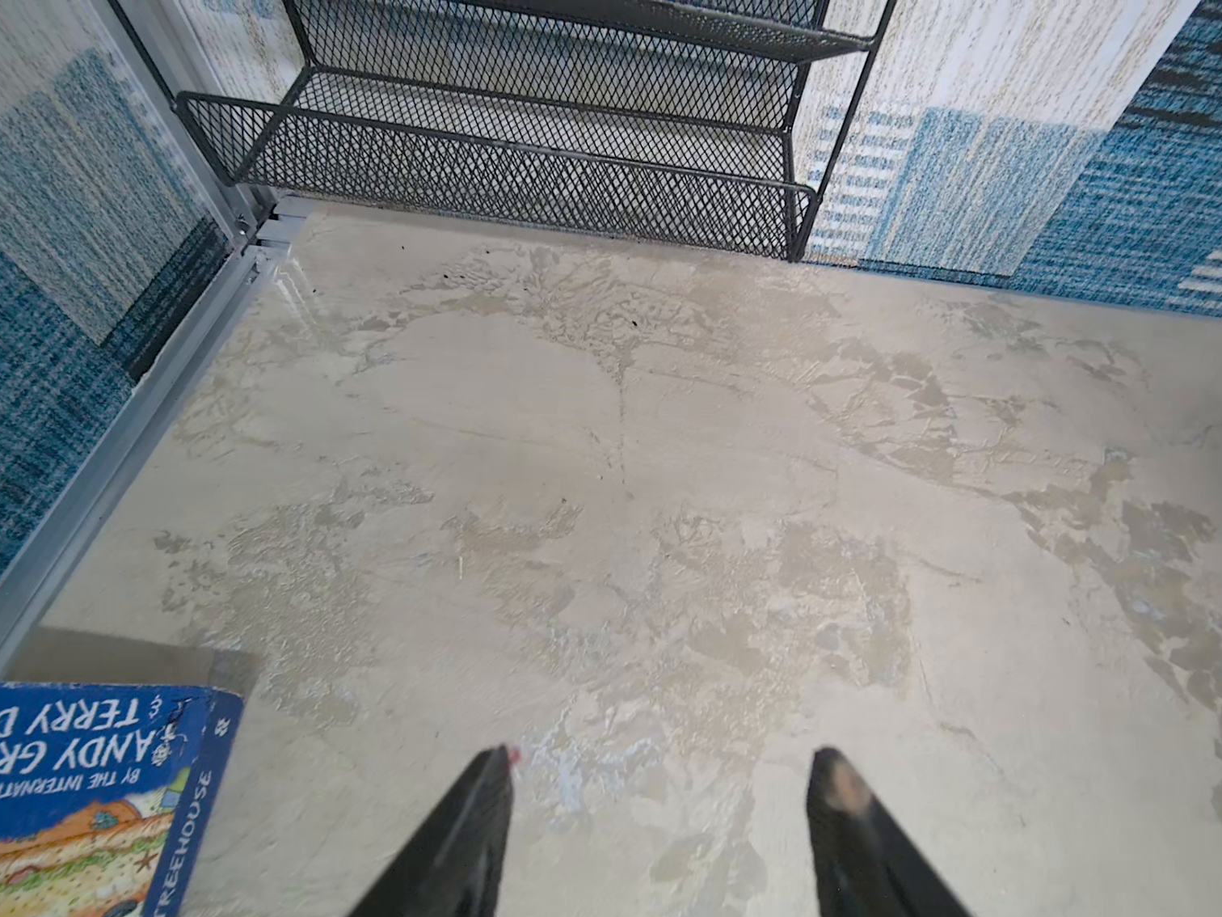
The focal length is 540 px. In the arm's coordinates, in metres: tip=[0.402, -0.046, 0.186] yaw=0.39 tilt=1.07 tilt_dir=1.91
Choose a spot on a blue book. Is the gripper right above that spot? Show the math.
Blue book: pixel (65, 779)
Where the gripper would land: (618, 838)
Gap right in the picture ≈ -0.207 m
Gap up in the picture ≈ 0.016 m
Picture right, in the arm's axes = (cos(yaw), sin(yaw)) = (cos(0.39), sin(0.39)) = (0.925, 0.380)
Picture up, in the arm's axes = (-sin(yaw), cos(yaw)) = (-0.380, 0.925)
Move = gap right · picture right + gap up · picture up = -0.207 · (0.925, 0.380) + 0.016 · (-0.380, 0.925) = (-0.198, -0.064) m
New position = tip + move = (0.402, -0.046) + (-0.198, -0.064) = (0.204, -0.110) m
Length of the move = √((-0.198)² + (-0.064)²) = 0.208 m
Lined up (within 0.02 m)? 0.208 ≥ 0.02, so no
